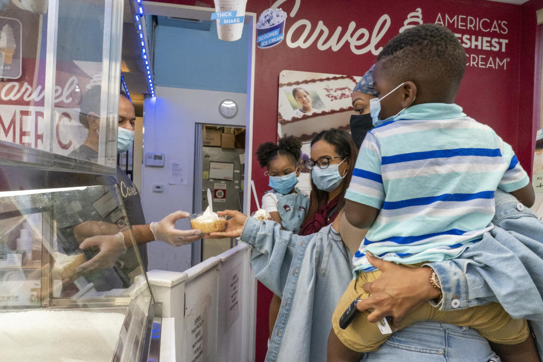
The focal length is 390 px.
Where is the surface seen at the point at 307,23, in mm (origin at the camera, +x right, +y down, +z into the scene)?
(334, -1464, 3619)

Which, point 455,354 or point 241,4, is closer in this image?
point 455,354

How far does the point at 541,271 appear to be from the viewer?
0.88 metres

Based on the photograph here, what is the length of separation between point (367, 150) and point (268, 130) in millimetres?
2604

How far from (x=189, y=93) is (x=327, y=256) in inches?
207

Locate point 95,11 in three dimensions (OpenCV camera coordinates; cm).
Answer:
(-60, -58, 133)

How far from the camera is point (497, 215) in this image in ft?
3.27

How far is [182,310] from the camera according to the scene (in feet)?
4.80

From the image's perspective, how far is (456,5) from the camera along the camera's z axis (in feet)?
12.4

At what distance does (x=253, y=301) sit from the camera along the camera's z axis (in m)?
3.21

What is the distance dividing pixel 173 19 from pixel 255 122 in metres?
3.34

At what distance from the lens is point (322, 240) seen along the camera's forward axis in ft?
5.09

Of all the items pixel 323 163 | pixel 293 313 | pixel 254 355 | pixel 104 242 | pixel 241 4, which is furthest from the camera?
pixel 254 355

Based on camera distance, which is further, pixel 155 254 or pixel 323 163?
pixel 155 254

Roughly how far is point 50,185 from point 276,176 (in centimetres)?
221

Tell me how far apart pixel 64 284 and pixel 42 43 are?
516 millimetres

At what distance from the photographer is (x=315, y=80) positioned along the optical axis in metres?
3.63

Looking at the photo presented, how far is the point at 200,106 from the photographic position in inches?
248

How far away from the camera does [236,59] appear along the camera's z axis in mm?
6641

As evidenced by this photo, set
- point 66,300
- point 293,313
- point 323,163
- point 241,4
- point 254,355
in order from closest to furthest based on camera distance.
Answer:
point 66,300
point 293,313
point 323,163
point 241,4
point 254,355

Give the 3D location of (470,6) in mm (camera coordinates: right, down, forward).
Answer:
(1938, -1696, 3785)

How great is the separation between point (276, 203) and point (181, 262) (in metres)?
3.94
